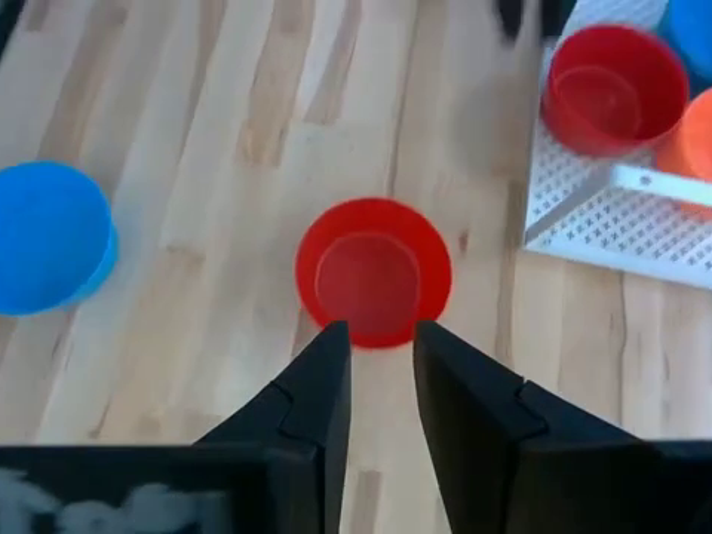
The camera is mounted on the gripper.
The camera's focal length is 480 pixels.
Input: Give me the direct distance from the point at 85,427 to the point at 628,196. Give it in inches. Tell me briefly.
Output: From the point at 85,427 to the point at 628,196 it is 19.7 inches.
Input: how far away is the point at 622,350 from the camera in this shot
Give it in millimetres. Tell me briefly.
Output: Measured from the camera, the point at 622,350 is 412 millimetres away.
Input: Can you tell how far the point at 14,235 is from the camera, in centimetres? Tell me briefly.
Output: From the lens, the point at 14,235 is about 38.6 centimetres away.
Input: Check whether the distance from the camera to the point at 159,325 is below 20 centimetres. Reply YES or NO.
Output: NO
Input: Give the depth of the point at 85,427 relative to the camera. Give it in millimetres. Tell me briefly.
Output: The point at 85,427 is at a depth of 363 millimetres.
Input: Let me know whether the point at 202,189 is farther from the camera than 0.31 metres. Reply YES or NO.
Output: YES
